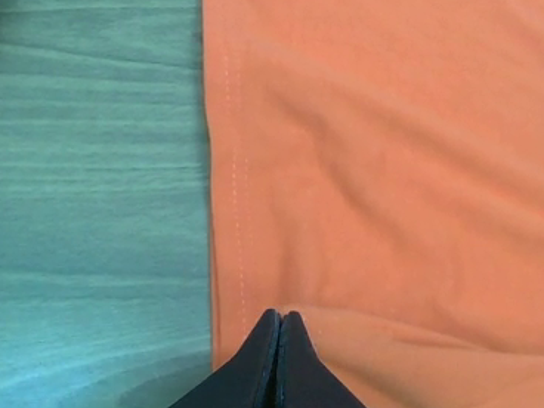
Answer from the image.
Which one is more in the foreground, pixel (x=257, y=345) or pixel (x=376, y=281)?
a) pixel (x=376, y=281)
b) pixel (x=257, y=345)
b
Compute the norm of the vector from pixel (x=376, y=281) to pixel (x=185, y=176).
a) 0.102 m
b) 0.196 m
a
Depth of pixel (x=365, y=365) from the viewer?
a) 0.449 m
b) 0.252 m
b
